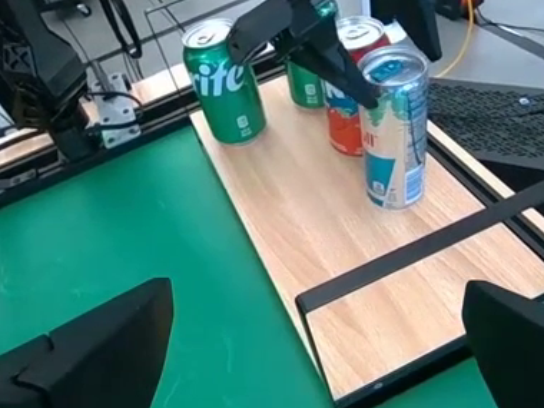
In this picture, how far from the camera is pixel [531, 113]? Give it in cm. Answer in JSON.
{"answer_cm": 91.7}
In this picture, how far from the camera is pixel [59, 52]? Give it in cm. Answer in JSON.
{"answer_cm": 55.1}
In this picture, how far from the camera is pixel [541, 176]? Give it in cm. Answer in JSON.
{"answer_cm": 83.0}
